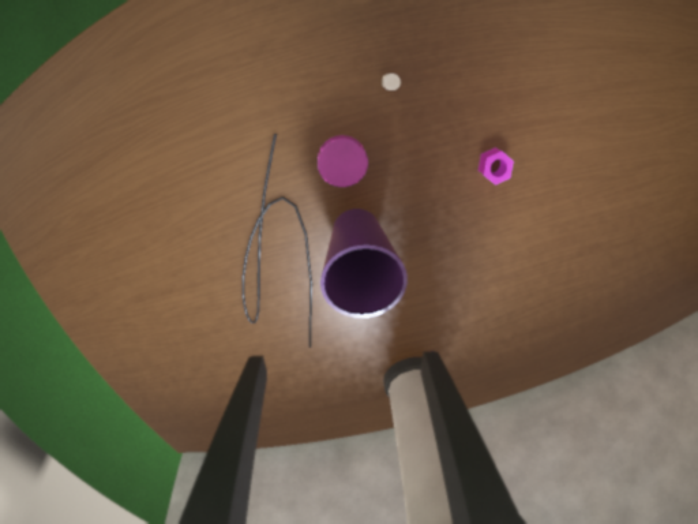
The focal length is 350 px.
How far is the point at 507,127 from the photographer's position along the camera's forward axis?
326mm

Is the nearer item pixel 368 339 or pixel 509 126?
pixel 509 126

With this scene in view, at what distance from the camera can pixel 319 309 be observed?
0.435m

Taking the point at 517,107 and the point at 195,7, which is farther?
the point at 517,107

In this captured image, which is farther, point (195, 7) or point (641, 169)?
point (641, 169)

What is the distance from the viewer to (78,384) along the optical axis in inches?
76.21

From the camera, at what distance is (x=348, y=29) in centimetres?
27.4

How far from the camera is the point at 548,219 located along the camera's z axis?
383 mm

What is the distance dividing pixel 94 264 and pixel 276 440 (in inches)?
17.54

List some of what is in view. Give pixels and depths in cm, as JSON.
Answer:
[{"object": "cup", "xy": [363, 269], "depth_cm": 36.2}, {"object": "cylinder", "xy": [342, 161], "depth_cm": 32.2}, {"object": "cap", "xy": [390, 82], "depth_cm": 29.1}, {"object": "nut", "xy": [503, 165], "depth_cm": 34.0}]

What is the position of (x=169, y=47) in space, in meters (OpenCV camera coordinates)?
(-0.177, -0.212, 0.267)

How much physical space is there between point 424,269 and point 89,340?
0.537 metres

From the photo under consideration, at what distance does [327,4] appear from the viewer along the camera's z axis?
0.856ft

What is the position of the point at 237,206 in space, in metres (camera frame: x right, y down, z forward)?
(-0.120, -0.060, 0.360)

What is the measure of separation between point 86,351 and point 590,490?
870 millimetres

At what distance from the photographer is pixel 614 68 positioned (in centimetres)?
28.3

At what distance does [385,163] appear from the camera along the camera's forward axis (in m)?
0.344

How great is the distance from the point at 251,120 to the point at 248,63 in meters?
0.058
